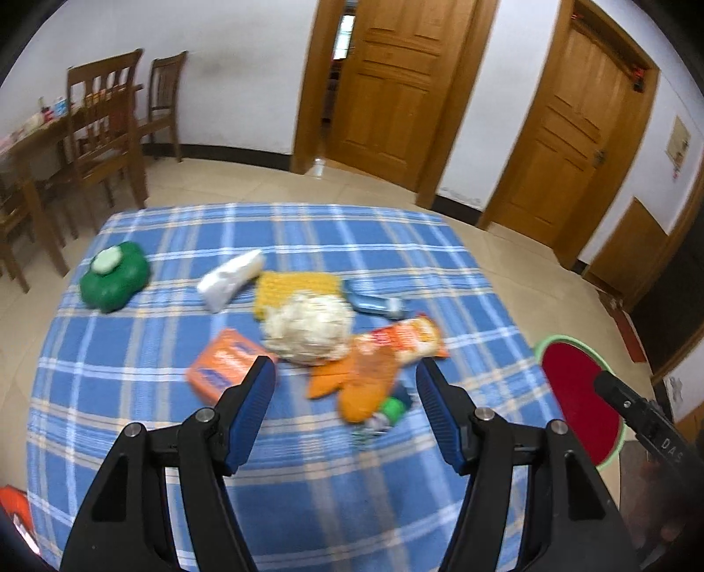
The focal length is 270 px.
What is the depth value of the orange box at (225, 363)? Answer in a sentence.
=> From the viewpoint of this photo, the orange box at (225, 363) is 15.6 cm away.
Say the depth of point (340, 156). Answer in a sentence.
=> The camera sees point (340, 156) at a depth of 191.4 cm.
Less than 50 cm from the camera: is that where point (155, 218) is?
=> Yes
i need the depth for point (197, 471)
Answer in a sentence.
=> The image puts point (197, 471) at a depth of 4.9 cm.
